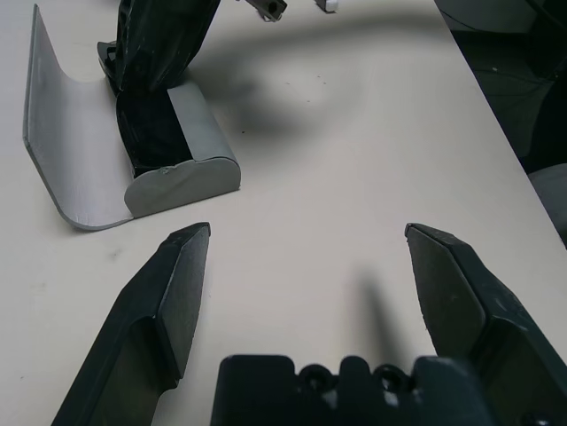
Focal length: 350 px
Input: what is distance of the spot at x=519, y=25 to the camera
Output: The camera is 181 cm from the spot at x=519, y=25.
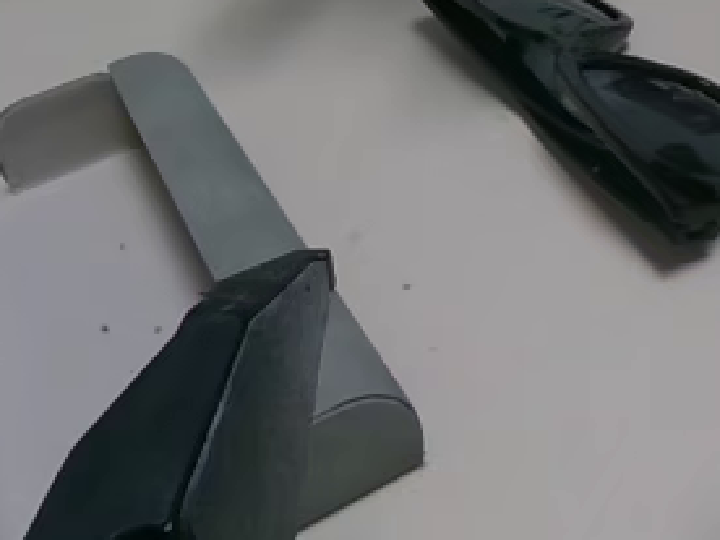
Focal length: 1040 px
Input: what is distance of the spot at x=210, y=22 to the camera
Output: The camera is 36 cm from the spot at x=210, y=22.
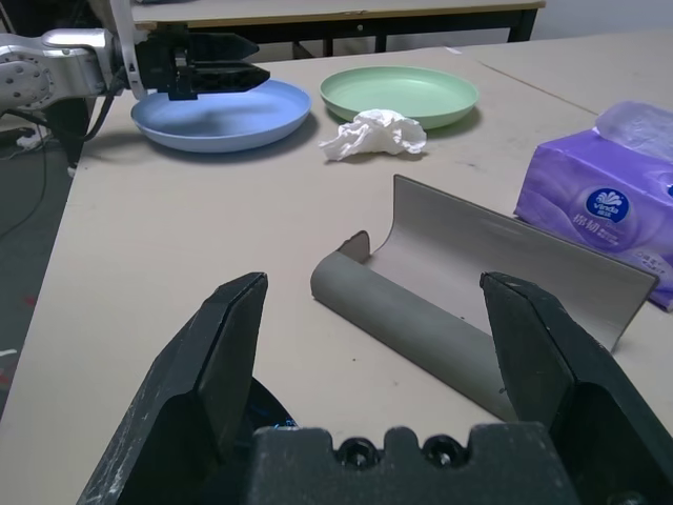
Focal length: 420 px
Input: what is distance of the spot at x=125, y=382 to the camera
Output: The camera is 20 cm from the spot at x=125, y=382.
